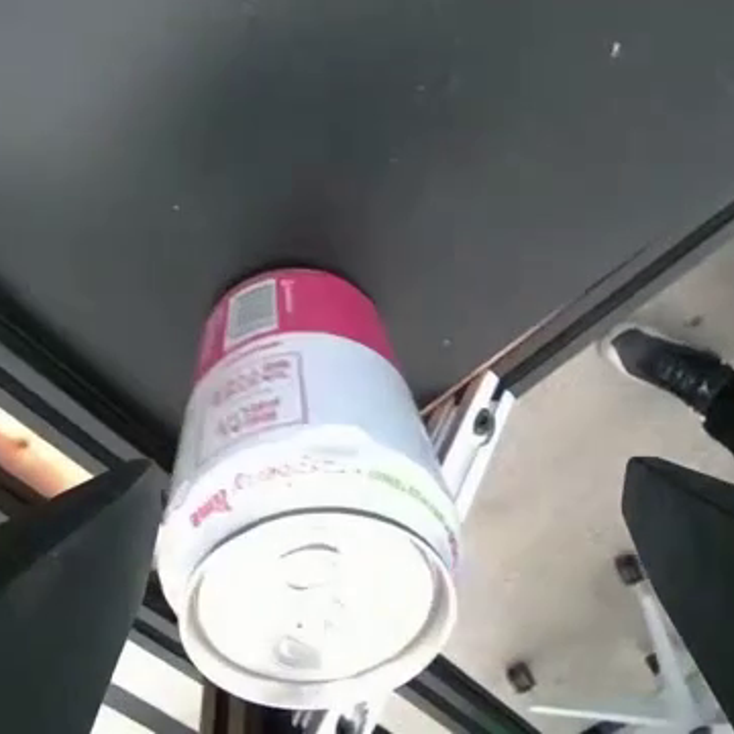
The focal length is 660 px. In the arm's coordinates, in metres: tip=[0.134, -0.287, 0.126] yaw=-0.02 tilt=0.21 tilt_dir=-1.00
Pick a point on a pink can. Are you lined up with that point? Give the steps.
Pink can: at (292, 500)
Going straight down, the gripper lands at: (312, 229)
Offset right in the picture ≈ -0.016 m
Offset up in the picture ≈ -0.015 m
Picture right, in the arm's axes = (cos(yaw), sin(yaw)) = (cos(-0.02), sin(-0.02)) = (1.000, -0.020)
Picture up, in the arm's axes = (-sin(yaw), cos(yaw)) = (0.020, 1.000)
Move = offset right * picture right + offset up * picture up = -0.016 * (1.000, -0.020) + (-0.015) * (0.020, 1.000) = (-0.016, -0.015) m
New position = tip + move = (0.134, -0.287) + (-0.016, -0.015) = (0.118, -0.302) m
Length of the move = sqrt((-0.016)^2 + (-0.015)^2) = 0.022 m
Lined up (within 0.02 m)? 0.022 >= 0.02, so no
